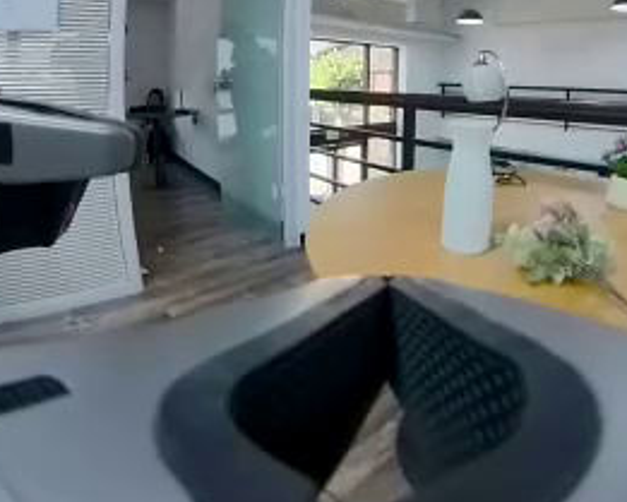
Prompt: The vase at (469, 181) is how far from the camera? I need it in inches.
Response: 21.5 in

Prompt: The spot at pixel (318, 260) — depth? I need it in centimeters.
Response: 60.8 cm

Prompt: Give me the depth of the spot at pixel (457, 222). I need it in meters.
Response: 0.580 m

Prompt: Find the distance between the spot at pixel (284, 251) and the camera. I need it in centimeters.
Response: 228.0 cm

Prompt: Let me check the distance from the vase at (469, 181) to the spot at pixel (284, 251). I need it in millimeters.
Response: 1787 mm

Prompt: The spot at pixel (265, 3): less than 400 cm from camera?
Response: Yes

